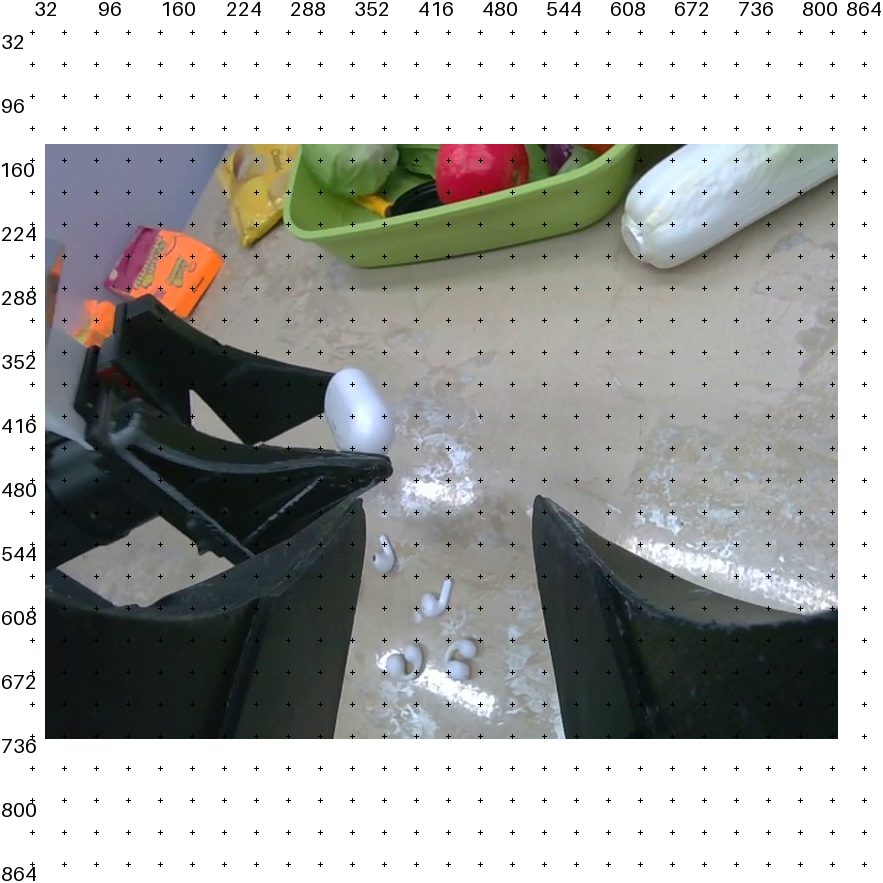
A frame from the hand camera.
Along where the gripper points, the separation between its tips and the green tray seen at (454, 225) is 33.3 cm.
